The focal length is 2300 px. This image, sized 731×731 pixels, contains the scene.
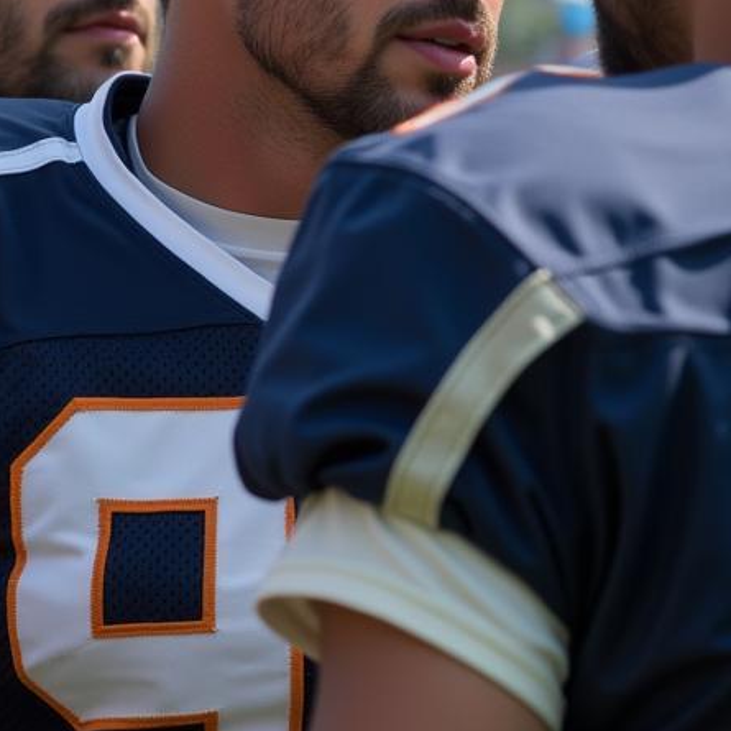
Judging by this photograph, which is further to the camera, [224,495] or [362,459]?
[224,495]

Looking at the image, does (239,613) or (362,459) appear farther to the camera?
(239,613)

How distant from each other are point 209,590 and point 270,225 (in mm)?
500

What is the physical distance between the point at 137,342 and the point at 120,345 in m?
0.02

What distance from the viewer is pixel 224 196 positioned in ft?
9.25

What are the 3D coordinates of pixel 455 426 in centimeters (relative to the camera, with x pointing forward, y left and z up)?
(150, -6, -4)

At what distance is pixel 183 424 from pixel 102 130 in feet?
1.48

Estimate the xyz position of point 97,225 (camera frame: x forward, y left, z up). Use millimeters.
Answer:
(2691, 315, 164)

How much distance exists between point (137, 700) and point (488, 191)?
1131 millimetres

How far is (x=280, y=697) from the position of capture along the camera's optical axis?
251cm

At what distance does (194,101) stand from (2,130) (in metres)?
0.24

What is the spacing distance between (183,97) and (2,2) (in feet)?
5.61

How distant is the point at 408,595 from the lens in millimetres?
1507

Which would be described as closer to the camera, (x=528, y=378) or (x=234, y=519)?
(x=528, y=378)

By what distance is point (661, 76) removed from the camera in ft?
5.38

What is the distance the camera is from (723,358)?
1.54 m

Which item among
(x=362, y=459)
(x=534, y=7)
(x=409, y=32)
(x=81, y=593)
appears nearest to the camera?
(x=362, y=459)

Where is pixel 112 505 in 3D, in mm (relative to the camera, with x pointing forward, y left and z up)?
(2540, 278, -153)

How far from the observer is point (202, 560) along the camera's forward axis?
2.53 m

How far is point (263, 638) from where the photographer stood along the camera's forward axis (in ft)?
8.25

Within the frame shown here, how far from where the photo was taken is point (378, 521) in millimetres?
1526

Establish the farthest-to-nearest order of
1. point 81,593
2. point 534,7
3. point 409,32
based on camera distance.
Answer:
point 534,7, point 409,32, point 81,593

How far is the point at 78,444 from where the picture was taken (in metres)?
2.56
